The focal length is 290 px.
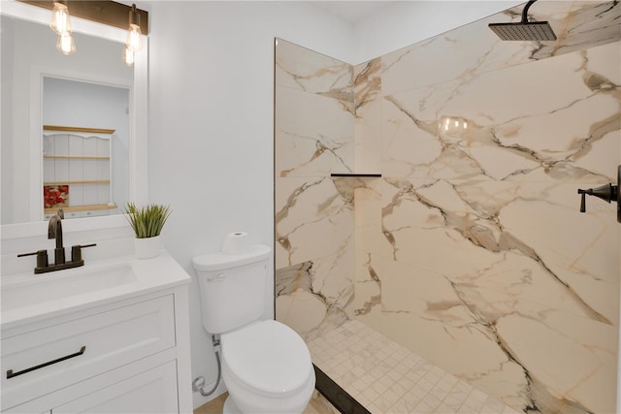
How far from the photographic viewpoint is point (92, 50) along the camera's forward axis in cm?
134

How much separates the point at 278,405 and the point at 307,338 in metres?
1.04

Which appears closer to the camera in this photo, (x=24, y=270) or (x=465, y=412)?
(x=24, y=270)

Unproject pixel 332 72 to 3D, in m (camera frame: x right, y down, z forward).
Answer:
(0.16, -1.02, 2.22)

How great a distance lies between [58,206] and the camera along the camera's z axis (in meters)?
1.29

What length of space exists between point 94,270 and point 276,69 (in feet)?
4.88

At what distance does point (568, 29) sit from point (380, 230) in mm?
1497

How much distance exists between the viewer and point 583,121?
1.36 m

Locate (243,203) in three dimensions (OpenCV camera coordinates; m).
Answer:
(-0.41, -0.02, 1.79)

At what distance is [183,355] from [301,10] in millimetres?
2147

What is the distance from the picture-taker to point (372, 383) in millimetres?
1810

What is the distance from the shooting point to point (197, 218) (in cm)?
162

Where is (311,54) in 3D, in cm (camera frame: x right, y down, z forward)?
(1, -107, 208)

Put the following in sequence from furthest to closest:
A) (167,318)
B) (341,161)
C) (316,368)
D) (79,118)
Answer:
1. (341,161)
2. (316,368)
3. (79,118)
4. (167,318)

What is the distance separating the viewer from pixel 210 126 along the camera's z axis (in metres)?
1.63

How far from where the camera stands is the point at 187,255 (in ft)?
5.22

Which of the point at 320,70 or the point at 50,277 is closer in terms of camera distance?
the point at 50,277

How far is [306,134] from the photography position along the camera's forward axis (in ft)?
6.82

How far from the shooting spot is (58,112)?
1.26m

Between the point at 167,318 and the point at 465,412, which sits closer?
the point at 167,318

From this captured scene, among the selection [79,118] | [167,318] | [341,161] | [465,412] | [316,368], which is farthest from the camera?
[341,161]

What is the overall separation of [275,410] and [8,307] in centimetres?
104

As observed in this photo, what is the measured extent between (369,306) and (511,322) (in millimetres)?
1015
